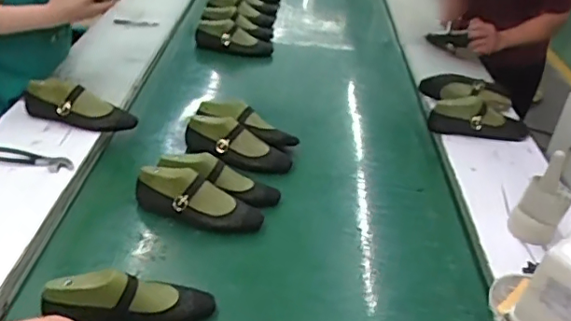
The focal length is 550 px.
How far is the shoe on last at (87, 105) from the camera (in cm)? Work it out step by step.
Opposite edges: (24, 92), (138, 121)
Physical span: about 27.9 cm
Span in pixels = sqrt((138 - 24)^2 + (121 - 92)^2) = 118 px
Distance = focal length * physical span / span in pixels = 550 * 27.9 / 118 = 130.0 cm
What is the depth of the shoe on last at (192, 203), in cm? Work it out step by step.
Opposite edges: (136, 179), (262, 223)
Physical span: about 26.8 cm
Span in pixels = sqrt((262 - 136)^2 + (223 - 179)^2) = 133 px
Distance = focal length * physical span / span in pixels = 550 * 26.8 / 133 = 110.8 cm
